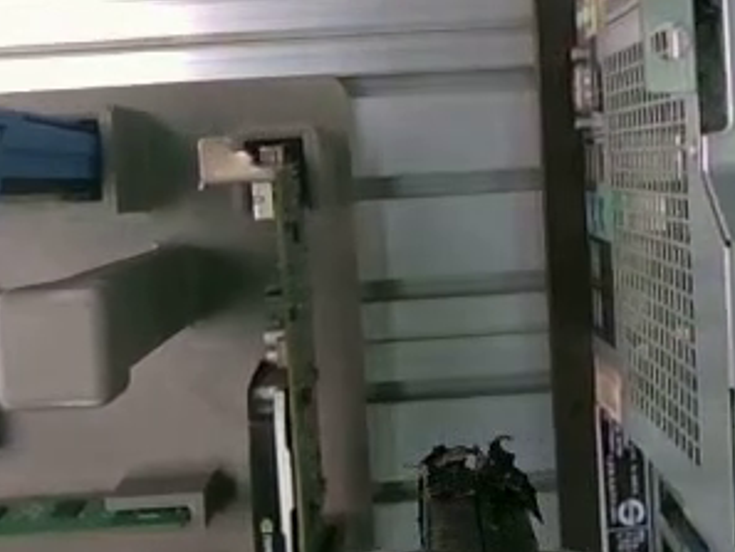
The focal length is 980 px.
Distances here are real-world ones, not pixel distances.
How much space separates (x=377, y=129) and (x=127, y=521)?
0.171m

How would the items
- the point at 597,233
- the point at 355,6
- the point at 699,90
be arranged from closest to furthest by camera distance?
the point at 699,90 → the point at 597,233 → the point at 355,6

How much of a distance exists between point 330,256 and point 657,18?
185 mm

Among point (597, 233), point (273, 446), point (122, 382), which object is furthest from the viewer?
point (597, 233)

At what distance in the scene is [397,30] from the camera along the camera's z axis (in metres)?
0.371

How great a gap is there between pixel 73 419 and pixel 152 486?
1.65 inches

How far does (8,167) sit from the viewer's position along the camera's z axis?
265 millimetres

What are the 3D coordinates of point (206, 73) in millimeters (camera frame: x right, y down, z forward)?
(-62, -79, 376)

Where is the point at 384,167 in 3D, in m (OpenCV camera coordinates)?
(0.007, -0.042, 0.378)

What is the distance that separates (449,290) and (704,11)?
7.18 inches

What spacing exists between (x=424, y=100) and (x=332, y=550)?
0.170 m

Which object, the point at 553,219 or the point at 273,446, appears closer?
the point at 273,446

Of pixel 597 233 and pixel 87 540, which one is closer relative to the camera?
pixel 597 233

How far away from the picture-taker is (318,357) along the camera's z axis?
381 mm

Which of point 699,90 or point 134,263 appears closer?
point 699,90

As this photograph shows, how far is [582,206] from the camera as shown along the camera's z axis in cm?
35.9

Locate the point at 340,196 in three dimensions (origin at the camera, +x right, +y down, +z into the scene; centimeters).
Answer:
(-1.0, -3.1, 37.4)

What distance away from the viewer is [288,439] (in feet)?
0.995

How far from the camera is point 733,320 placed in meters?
0.211

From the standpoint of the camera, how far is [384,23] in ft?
1.217

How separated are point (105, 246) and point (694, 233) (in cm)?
23.0

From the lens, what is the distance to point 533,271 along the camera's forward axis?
1.245 feet

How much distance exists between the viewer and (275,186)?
0.960 ft
